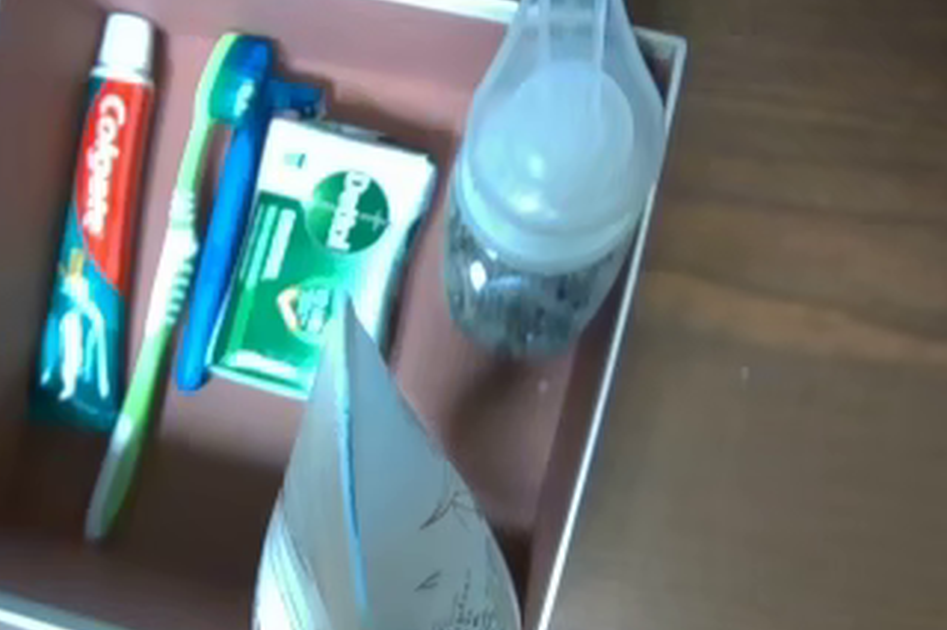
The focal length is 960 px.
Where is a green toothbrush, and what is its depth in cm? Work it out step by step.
Pixel: (223, 81)
Edge pixels: (90, 539), (238, 37)
Size in the image = √((238 − 90)² + (539 − 37)²) = 523 px
Physical size ≈ 18.2 cm
Depth = focal length × physical size ÷ size in the image = 960 × 18.2 ÷ 523 = 33.4 cm
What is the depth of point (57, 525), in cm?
35.2
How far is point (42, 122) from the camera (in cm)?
31.2
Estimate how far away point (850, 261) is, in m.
0.318
